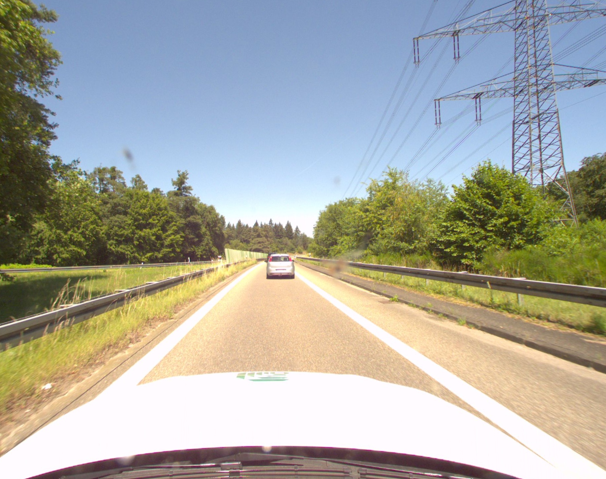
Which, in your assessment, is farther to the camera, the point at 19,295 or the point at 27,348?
the point at 19,295

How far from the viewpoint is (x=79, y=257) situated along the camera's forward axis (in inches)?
2015

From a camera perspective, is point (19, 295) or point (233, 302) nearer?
point (233, 302)

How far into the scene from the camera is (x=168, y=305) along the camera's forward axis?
7857 millimetres

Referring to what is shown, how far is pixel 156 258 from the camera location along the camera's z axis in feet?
195

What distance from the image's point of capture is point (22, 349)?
12.1 feet

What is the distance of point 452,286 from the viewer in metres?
10.4

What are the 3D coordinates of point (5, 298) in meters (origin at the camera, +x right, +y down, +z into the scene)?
(-14.63, 2.88, 13.92)

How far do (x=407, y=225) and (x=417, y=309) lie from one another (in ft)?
63.1

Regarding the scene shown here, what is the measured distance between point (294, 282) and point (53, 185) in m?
11.1

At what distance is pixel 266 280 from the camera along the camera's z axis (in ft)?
58.9

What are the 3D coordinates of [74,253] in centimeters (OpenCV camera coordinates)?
(-3874, 233, 4966)

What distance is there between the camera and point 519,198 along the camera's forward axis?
19901mm

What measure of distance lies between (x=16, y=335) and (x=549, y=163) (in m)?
69.6

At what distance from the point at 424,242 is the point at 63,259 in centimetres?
5509

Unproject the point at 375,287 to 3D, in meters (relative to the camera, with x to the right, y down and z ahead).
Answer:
(2.63, 1.80, 12.71)

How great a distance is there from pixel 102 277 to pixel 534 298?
24.8 meters

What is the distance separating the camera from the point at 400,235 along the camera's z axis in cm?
2767

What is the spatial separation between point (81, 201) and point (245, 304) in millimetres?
6546

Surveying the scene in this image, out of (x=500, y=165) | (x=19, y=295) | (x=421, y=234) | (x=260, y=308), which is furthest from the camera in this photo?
(x=421, y=234)

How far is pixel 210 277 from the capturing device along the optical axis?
15180 millimetres

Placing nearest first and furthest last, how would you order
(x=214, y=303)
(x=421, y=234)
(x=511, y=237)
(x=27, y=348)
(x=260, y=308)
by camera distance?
(x=27, y=348) → (x=260, y=308) → (x=214, y=303) → (x=511, y=237) → (x=421, y=234)

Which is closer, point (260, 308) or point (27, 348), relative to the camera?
point (27, 348)
